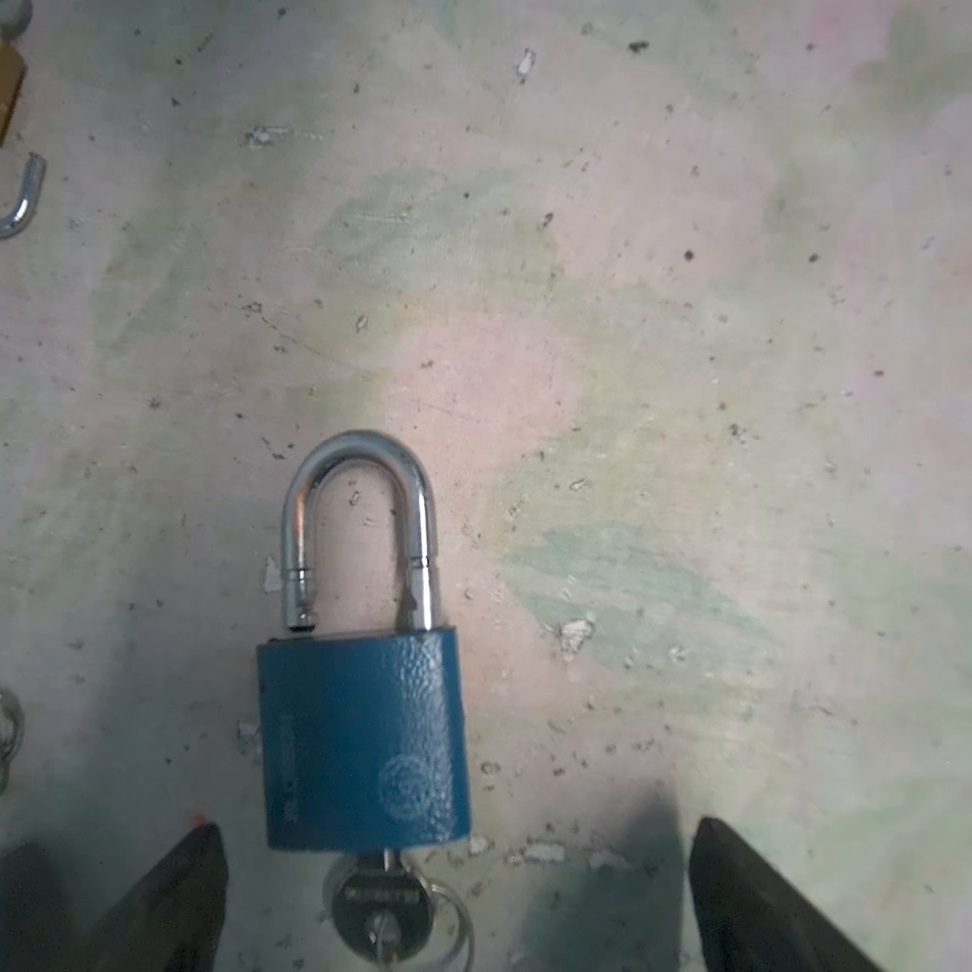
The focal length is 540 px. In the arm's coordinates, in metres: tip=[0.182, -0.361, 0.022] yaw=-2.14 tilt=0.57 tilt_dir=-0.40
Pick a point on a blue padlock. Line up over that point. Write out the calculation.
Blue padlock: at (363, 739)
Spot straight below the gripper: (449, 846)
Offset right in the image ~ -0.015 m
Offset up in the image ~ 0.016 m
Image right, in the arm's axes = (cos(yaw), sin(yaw)) = (cos(-2.14), sin(-2.14)) = (-0.539, -0.842)
Image up, in the arm's axes = (-sin(yaw), cos(yaw)) = (0.842, -0.539)
Move = offset right * image right + offset up * image up = -0.015 * (-0.539, -0.842) + 0.016 * (0.842, -0.539) = (0.022, 0.004) m
Goal = tip + move = (0.182, -0.361) + (0.022, 0.004) = (0.204, -0.357) m
Distance to move = sqrt(0.022**2 + 0.004**2) = 0.022 m
Lined up before moving (within 0.02 m)? 0.022 >= 0.02, so no
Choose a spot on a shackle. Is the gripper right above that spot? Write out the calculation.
Shackle: at (359, 446)
Spot straight below the gripper: (449, 846)
Offset right in the image ~ -0.020 m
Offset up in the image ~ 0.068 m
Image right, in the arm's axes = (cos(yaw), sin(yaw)) = (cos(-2.14), sin(-2.14)) = (-0.539, -0.842)
Image up, in the arm's axes = (-sin(yaw), cos(yaw)) = (0.842, -0.539)
Move = offset right * image right + offset up * image up = -0.020 * (-0.539, -0.842) + 0.068 * (0.842, -0.539) = (0.068, -0.020) m
Goal = tip + move = (0.182, -0.361) + (0.068, -0.020) = (0.250, -0.381) m
Distance to move = sqrt(0.068**2 + (-0.020)**2) = 0.071 m
Lined up (within 0.02 m)? 0.071 >= 0.02, so no
